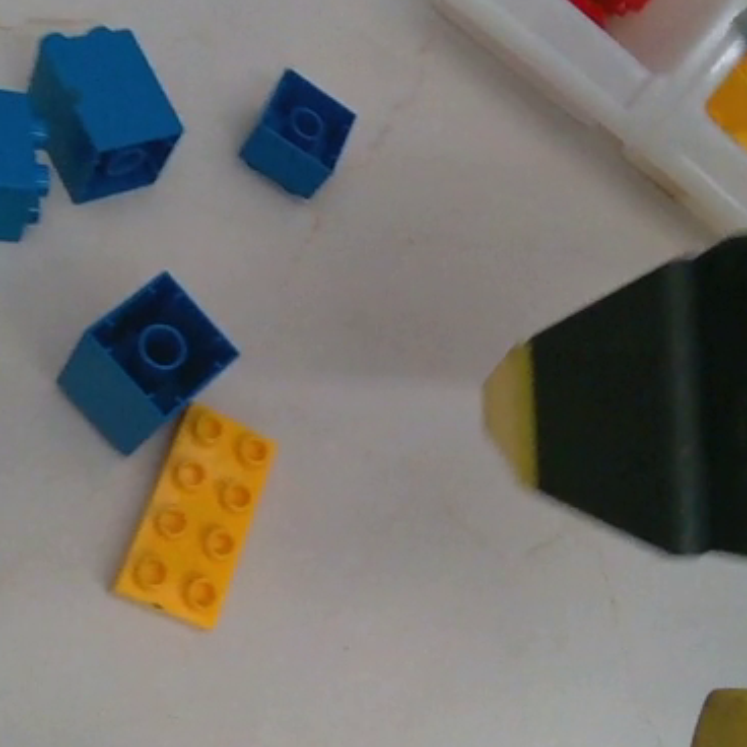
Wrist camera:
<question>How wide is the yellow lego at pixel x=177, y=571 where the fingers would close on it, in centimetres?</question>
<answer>3.1 centimetres</answer>
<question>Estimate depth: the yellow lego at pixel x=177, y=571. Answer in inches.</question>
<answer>9.1 inches</answer>
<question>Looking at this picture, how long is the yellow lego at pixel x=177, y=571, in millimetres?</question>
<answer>62 millimetres</answer>
